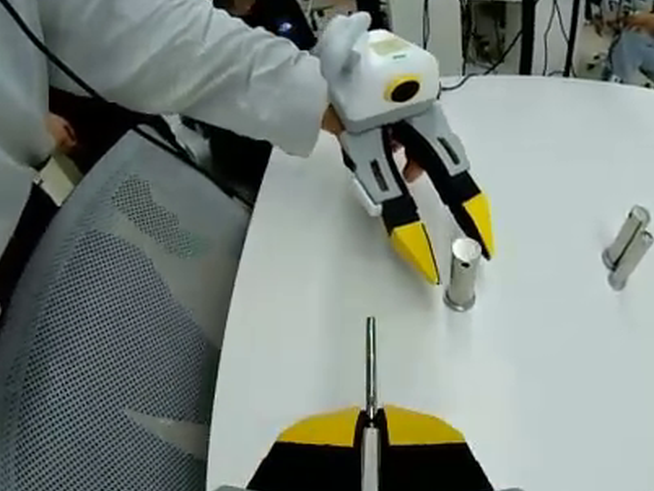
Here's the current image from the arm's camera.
(1) is the surface at (627,225) more distant from the lens than the surface at (503,181)
a. No
b. Yes
Solution: a
(2) distance from camera to the surface at (161,438)?
a. 72cm
b. 23cm
c. 41cm
Solution: b
(3) Quick one: depth of the surface at (223,54)?
a. 51cm
b. 25cm
Solution: b
(4) how far the surface at (134,212) from the surface at (457,264)
a. 27cm
b. 14cm
Solution: a
(5) The surface at (503,181) and the surface at (357,59): distance?
a. 51cm
b. 21cm
c. 33cm
Solution: b
(6) Does the surface at (457,264) appear deeper in the image than the surface at (134,212)?
a. Yes
b. No
Solution: b
(7) Estimate the camera's range to the surface at (357,59).
a. 20cm
b. 9cm
Solution: a
(8) For the log: distance between the surface at (161,438) and the surface at (223,54)?
a. 9cm
b. 33cm
c. 5cm
d. 17cm
Solution: b
